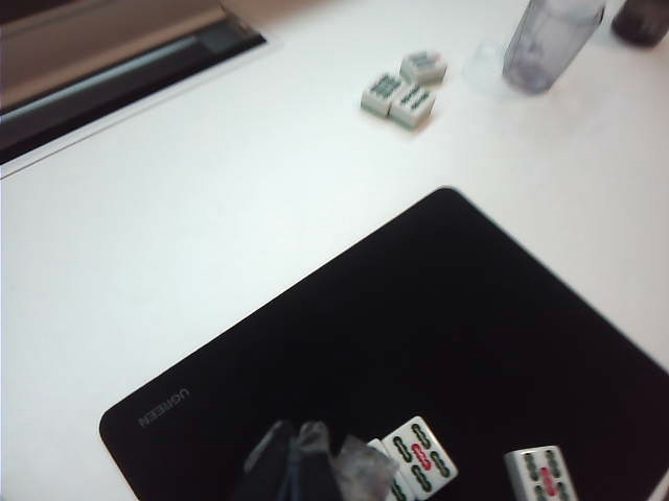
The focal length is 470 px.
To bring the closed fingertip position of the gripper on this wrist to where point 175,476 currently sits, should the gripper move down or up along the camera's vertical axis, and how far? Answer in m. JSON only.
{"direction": "down", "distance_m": 0.107}

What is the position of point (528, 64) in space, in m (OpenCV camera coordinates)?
(0.211, -0.215, 0.545)

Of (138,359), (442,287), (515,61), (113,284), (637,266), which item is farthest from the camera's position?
(515,61)

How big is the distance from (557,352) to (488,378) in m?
0.067

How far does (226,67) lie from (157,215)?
0.211m

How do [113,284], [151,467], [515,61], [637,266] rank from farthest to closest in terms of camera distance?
[515,61] > [637,266] > [113,284] > [151,467]

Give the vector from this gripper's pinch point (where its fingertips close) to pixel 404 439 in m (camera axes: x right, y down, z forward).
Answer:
(0.049, 0.087, 0.221)

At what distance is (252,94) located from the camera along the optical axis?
0.512 meters

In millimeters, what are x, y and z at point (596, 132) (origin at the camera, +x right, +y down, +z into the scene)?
(291, -138, 550)

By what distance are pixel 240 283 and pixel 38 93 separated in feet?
0.981

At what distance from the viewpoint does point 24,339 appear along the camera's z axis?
343 mm

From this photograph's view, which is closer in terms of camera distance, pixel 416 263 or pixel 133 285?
pixel 133 285

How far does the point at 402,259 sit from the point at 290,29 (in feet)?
1.127

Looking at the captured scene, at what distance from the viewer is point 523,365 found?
0.377 m

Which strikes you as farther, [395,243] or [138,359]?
[395,243]

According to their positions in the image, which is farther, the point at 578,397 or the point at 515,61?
the point at 515,61

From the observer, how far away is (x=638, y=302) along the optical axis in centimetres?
42.8

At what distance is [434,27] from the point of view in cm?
62.4

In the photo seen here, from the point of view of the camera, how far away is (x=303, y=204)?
17.36 inches

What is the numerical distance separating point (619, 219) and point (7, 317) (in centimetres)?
54.6

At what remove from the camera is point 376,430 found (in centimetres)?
33.6

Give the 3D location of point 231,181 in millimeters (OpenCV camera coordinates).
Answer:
(-105, -66, 444)

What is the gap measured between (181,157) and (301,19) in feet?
0.875

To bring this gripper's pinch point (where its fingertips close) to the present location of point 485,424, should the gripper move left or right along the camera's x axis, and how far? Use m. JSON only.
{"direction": "right", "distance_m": 0.113}

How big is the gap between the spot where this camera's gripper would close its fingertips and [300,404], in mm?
256

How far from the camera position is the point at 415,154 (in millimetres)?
494

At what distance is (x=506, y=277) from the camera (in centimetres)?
42.2
